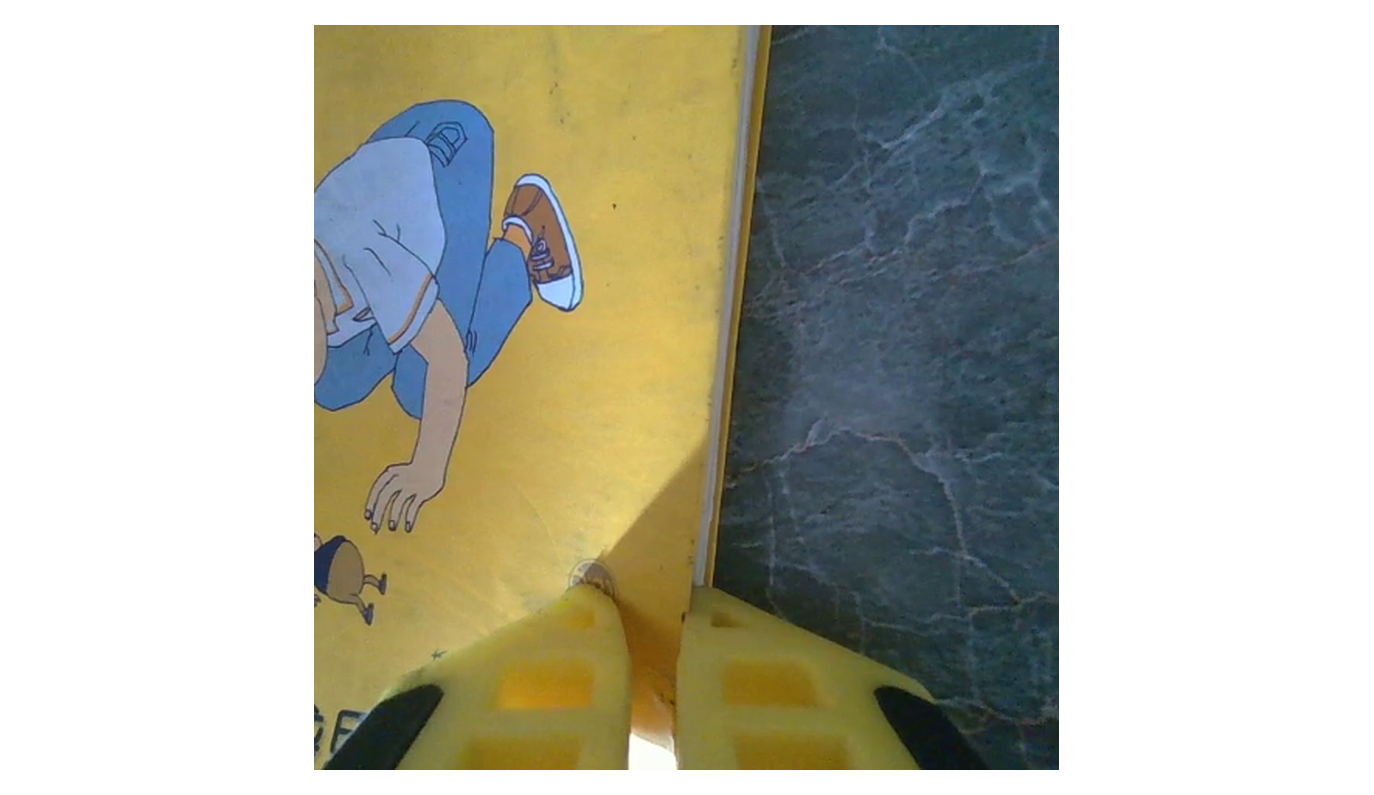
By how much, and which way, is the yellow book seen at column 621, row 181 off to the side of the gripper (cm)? left 0.5 cm
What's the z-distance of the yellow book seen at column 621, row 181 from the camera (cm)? 8.8 cm
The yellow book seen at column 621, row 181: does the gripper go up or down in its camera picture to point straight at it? up
